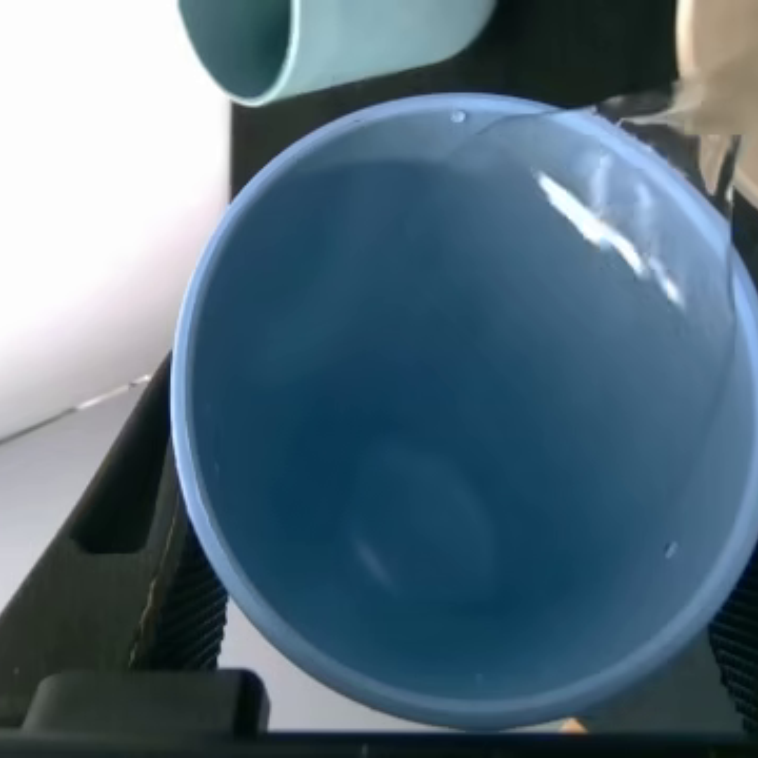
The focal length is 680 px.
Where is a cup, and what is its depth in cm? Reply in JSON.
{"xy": [358, 49], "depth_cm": 22.1}
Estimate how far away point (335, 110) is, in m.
0.354
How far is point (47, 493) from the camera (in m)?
0.479
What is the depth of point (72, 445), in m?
0.507
